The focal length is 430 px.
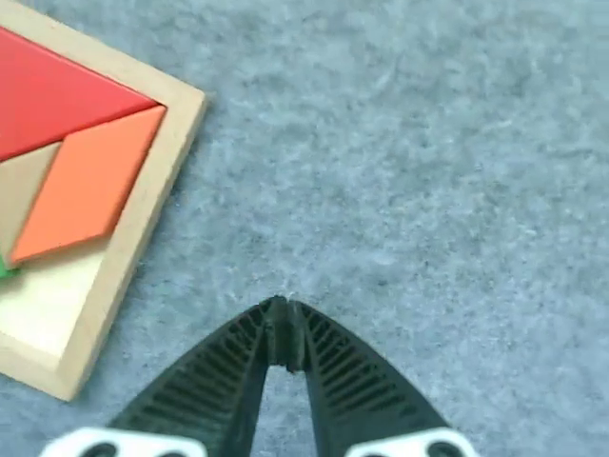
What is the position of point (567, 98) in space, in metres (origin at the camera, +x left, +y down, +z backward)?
(-0.087, -0.045, -0.148)

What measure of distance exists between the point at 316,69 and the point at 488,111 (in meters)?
0.062

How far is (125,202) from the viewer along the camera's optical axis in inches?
5.80

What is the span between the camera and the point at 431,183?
6.01 inches

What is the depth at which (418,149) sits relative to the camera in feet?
0.496

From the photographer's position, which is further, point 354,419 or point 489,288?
point 489,288

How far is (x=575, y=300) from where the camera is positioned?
15.7 centimetres

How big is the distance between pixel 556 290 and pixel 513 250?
0.072 feet

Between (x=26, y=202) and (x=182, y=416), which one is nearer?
(x=182, y=416)

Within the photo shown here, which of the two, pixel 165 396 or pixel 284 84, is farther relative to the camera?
pixel 284 84

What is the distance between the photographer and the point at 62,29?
0.466 feet

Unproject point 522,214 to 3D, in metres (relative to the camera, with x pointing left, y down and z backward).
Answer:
(-0.074, -0.005, -0.154)

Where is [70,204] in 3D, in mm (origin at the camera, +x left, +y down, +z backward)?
(83, -8, -146)

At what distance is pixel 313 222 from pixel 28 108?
0.103m

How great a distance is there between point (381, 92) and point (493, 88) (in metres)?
0.038

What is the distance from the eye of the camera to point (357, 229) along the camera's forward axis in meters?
0.155

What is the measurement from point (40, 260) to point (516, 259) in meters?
0.172

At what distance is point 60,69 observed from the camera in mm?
141

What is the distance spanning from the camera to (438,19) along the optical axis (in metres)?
0.147

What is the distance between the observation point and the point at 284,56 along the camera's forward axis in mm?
149

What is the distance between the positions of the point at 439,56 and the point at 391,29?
0.019 meters
